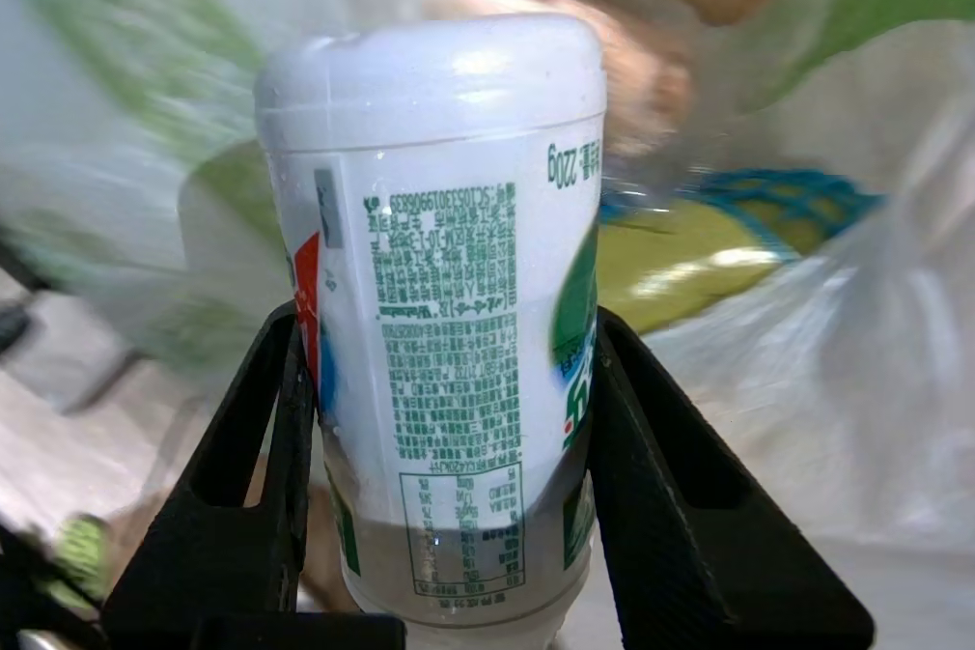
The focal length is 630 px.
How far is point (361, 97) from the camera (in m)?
0.067
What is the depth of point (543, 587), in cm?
9.4
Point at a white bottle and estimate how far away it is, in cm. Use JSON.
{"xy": [431, 118], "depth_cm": 6.6}
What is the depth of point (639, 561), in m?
0.078
